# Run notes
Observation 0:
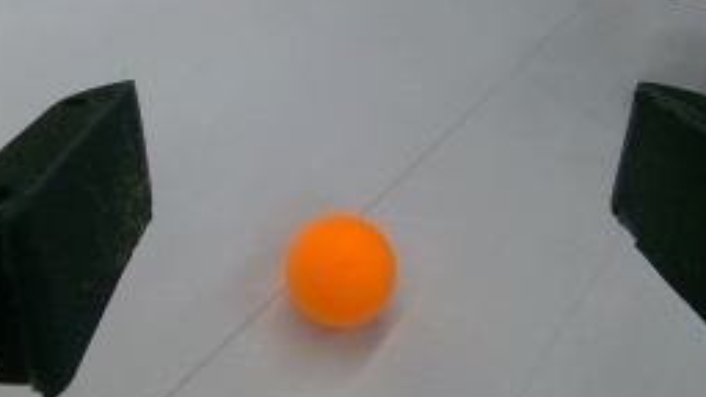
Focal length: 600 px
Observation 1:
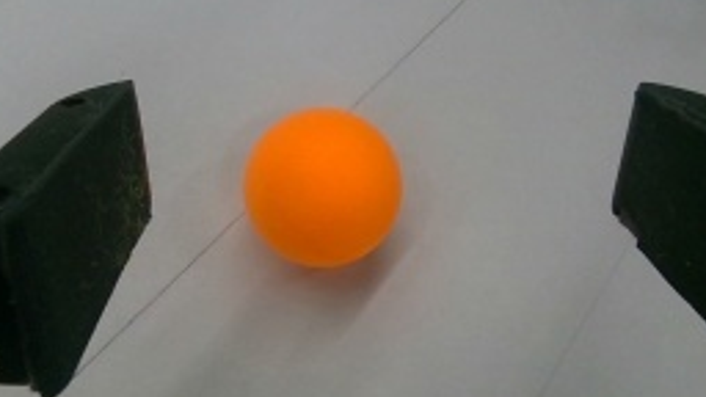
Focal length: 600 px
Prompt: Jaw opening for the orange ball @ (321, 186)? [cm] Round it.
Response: About 4 centimeters.

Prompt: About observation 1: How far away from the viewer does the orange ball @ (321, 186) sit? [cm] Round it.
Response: The depth is 14 centimeters.

